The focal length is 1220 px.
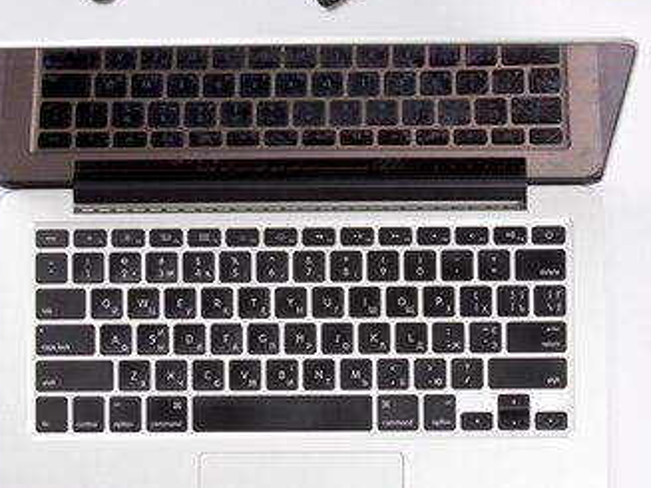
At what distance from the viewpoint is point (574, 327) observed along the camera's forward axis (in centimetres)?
79

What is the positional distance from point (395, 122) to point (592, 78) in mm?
122

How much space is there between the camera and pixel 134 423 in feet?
2.57

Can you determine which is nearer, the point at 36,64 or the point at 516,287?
the point at 36,64

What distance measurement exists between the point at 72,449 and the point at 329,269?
8.0 inches

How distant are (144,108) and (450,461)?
30 centimetres

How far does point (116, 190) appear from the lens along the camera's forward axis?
780mm

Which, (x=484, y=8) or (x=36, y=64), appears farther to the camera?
(x=484, y=8)

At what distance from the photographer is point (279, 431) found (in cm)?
79

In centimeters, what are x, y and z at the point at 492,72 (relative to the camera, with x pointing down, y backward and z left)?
(-10, -71, -10)

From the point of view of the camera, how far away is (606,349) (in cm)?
80

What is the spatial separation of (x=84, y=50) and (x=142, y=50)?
0.04 meters

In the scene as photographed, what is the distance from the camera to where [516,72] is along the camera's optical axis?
2.34 ft

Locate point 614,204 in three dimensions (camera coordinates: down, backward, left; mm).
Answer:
(-26, -810, -191)

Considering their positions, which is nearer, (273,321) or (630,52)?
(630,52)

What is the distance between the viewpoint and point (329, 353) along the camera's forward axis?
782 millimetres

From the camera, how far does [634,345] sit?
0.81 metres

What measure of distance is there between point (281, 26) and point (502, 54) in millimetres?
177

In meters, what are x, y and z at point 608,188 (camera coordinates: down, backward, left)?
(-0.04, -0.81, -0.19)

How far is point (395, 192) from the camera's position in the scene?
0.78 metres

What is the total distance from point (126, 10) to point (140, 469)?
0.30 m
